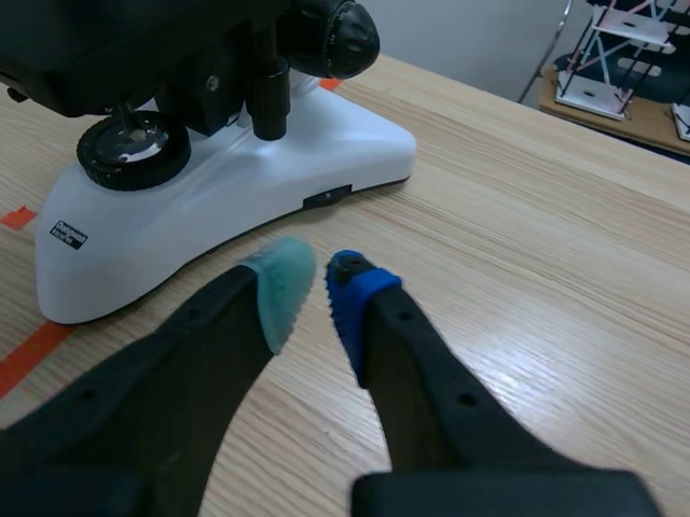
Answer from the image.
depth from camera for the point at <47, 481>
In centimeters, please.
4.6 centimeters
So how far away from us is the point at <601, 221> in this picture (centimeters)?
37.0 centimeters
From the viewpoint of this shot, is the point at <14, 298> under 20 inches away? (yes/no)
yes
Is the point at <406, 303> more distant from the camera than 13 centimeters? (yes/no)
no
